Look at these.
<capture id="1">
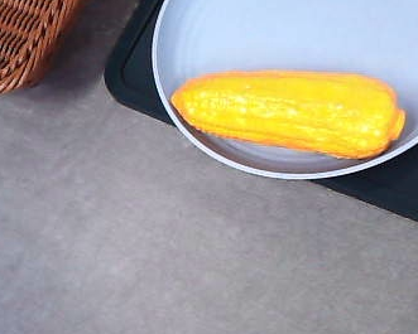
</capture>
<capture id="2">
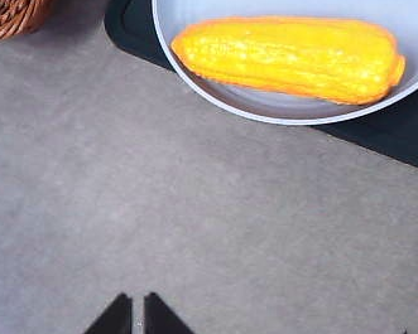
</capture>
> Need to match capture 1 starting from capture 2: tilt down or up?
up
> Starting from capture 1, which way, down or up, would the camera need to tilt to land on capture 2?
down
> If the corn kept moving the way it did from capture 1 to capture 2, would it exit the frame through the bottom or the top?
the top
